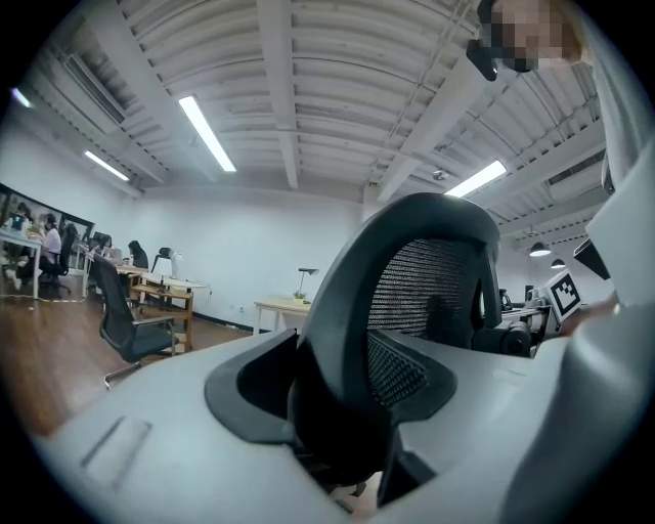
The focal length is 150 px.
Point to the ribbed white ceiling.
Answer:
(306, 82)

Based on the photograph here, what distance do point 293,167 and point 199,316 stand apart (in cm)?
306.3

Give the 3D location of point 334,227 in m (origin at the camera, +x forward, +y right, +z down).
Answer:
(2.768, 0.086, -0.555)

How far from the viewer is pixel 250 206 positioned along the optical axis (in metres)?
2.613

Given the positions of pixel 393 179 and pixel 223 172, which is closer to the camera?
pixel 393 179

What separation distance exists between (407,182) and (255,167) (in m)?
2.866

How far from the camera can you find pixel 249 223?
2.576 m

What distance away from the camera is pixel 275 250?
8.480 ft

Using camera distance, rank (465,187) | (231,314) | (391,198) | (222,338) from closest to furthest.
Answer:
(465,187) < (222,338) < (231,314) < (391,198)

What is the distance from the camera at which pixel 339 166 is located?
7.846 feet

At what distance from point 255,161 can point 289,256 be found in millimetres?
1840

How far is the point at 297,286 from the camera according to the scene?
2552 mm

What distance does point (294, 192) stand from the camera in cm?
265.9

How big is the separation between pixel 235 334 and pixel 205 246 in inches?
66.12

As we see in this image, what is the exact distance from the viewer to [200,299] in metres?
2.263

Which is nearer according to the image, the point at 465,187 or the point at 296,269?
the point at 465,187

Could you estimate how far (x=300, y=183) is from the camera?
2.692 meters

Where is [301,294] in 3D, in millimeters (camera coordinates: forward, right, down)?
(1762, -328, 423)
